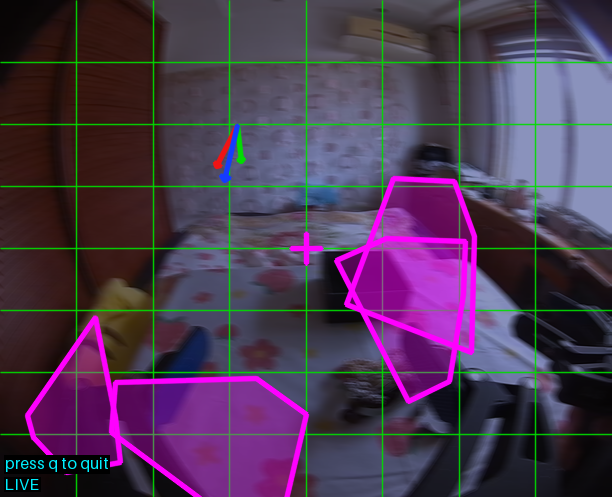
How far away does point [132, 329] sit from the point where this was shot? 45.2 centimeters
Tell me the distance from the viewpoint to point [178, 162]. 185.7 centimeters
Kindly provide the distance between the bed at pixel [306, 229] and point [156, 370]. 133.3 centimeters
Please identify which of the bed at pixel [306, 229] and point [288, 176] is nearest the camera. the bed at pixel [306, 229]
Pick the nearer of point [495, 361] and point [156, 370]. point [156, 370]
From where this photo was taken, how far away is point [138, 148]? 81.9 centimeters
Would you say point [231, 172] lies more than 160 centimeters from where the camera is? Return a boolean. true
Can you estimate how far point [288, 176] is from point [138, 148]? 143.6 centimeters
